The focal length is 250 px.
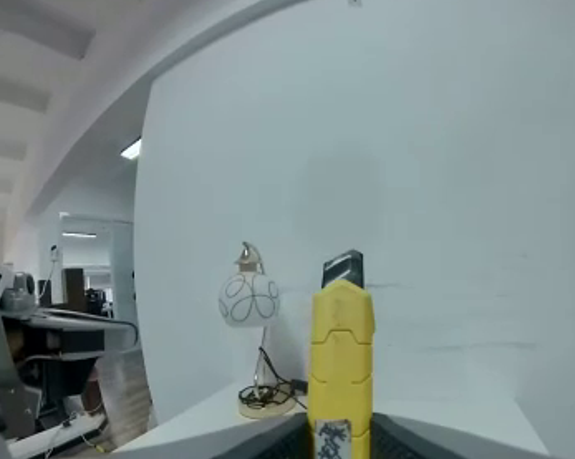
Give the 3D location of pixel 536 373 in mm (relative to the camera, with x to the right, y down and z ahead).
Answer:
(558, 298, 329)

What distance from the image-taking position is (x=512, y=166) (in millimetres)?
457

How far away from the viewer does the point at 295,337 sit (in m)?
0.64

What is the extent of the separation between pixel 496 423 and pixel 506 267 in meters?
0.35

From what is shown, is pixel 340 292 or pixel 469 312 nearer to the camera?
pixel 340 292

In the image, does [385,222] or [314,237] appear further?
[314,237]

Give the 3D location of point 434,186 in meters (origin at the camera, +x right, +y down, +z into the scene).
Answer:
(0.341, -0.117, 0.540)

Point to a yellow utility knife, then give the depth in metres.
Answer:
(338, 433), 0.080 metres

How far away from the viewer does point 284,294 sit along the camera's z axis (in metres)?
0.68

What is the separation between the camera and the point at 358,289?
109mm

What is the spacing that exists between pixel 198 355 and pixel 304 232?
586 mm

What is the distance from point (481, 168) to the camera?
49.4 centimetres

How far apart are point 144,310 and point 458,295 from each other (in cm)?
116.3

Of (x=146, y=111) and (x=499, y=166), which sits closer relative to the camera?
(x=499, y=166)

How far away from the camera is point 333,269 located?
0.12 metres

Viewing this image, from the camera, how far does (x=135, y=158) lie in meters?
4.13

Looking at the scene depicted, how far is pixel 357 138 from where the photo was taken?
2.171ft

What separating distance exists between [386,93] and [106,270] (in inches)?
224.09
